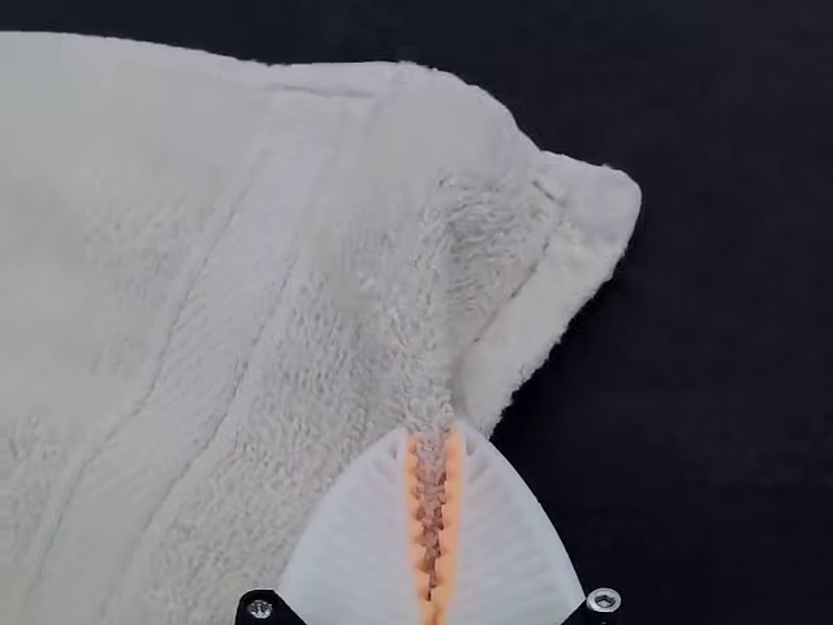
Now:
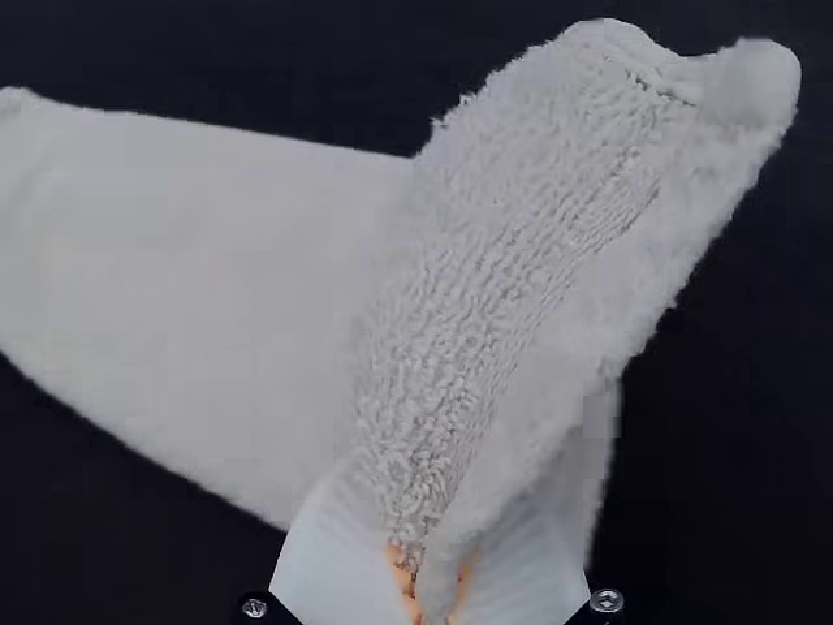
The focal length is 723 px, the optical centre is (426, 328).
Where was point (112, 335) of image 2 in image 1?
out of view
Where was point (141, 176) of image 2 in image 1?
out of view
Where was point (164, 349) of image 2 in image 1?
out of view
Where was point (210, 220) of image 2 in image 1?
out of view
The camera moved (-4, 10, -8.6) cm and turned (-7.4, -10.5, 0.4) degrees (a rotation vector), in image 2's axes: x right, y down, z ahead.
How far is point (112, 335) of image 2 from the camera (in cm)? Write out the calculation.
Match in image 1: out of view, so can't triangulate
Depth ≈ 21.7 cm
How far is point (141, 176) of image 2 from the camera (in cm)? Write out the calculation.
Match in image 1: out of view, so can't triangulate
Depth ≈ 24.1 cm
